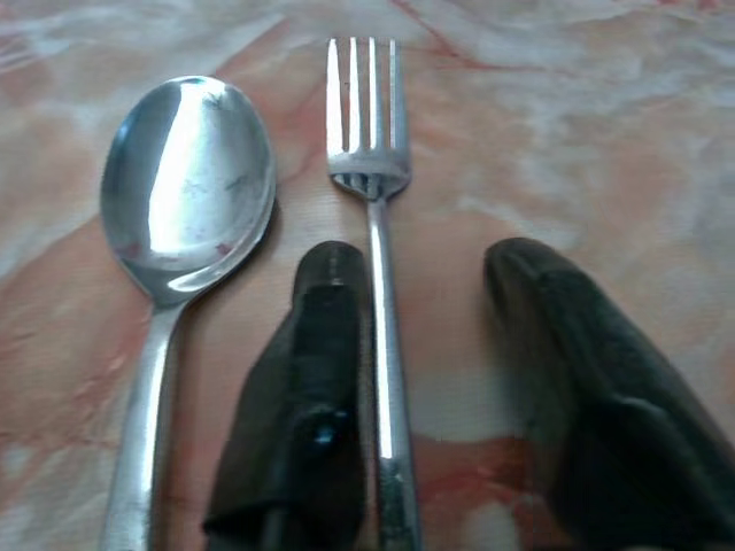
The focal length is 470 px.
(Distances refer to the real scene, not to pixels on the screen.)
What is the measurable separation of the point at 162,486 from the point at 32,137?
0.113m

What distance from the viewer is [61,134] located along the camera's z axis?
137mm

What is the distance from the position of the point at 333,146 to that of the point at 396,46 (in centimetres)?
6.2

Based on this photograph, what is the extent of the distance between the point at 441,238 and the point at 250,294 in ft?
0.159

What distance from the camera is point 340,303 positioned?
3.43 inches

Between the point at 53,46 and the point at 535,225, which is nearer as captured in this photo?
the point at 535,225

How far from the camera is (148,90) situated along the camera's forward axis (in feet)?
0.499

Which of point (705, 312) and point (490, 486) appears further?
point (705, 312)

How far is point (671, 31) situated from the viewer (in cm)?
18.8

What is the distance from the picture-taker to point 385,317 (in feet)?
0.336

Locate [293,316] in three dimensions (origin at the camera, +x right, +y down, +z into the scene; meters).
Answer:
(-0.014, 0.008, 0.084)

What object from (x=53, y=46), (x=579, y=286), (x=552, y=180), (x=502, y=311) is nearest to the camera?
(x=579, y=286)

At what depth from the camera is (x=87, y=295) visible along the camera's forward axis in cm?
10.7

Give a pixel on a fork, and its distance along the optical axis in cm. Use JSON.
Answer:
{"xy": [370, 172], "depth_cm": 12.9}

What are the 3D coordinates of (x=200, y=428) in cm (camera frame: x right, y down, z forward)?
(-3.3, 3.0, 9.0)

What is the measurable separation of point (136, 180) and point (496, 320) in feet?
0.300

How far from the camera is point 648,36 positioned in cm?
18.5

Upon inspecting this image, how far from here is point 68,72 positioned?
0.157m
